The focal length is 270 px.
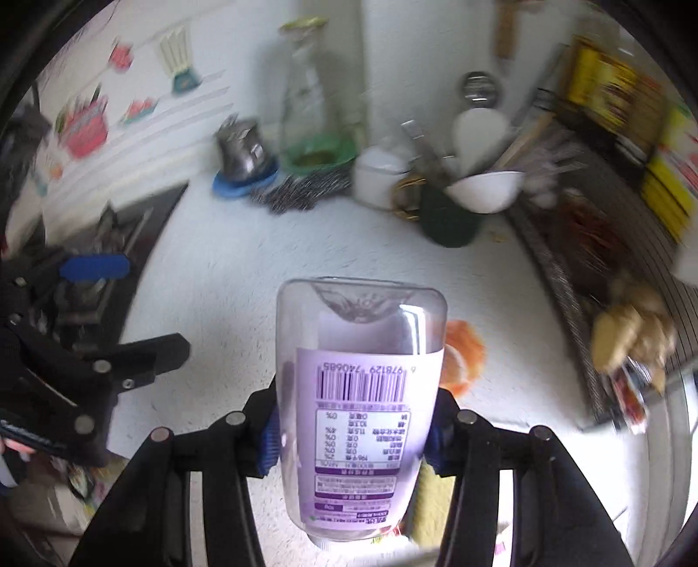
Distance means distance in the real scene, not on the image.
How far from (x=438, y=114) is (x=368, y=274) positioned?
0.797 ft

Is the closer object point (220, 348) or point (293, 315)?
point (293, 315)

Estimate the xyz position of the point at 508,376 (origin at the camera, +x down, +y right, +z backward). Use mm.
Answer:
(75, 149, -206)

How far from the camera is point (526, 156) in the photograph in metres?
0.223

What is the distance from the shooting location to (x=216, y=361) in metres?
0.233

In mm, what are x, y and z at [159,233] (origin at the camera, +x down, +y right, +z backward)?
(-106, -321, -351)

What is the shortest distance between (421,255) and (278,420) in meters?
0.249

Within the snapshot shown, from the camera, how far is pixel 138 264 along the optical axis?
31.3cm

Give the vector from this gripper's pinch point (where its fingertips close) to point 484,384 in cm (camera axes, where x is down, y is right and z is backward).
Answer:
(4.3, 12.0, -7.6)

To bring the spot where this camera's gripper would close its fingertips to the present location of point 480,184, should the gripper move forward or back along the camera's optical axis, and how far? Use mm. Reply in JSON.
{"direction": "forward", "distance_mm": 45}

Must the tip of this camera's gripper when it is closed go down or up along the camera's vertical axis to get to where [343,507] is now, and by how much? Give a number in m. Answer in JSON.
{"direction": "down", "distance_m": 0.042}

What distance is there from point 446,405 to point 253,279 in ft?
0.828

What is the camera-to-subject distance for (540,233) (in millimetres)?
244

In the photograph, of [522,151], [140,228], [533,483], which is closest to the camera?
[533,483]

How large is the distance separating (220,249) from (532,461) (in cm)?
36.8

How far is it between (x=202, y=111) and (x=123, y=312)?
1.282ft

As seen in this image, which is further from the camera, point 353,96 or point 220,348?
point 353,96

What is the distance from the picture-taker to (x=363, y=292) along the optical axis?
0.256ft

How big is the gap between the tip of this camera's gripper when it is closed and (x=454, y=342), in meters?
0.088

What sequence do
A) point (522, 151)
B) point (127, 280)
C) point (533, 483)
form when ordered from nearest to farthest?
point (533, 483)
point (522, 151)
point (127, 280)

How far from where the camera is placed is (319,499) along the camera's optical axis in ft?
0.244

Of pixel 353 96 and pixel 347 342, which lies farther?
pixel 353 96

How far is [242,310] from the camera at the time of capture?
0.866 feet

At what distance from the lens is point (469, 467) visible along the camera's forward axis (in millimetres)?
56

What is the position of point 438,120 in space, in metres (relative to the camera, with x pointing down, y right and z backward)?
(-0.239, 0.121, -0.283)

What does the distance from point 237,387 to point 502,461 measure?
0.222m

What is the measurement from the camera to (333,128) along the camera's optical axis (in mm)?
343
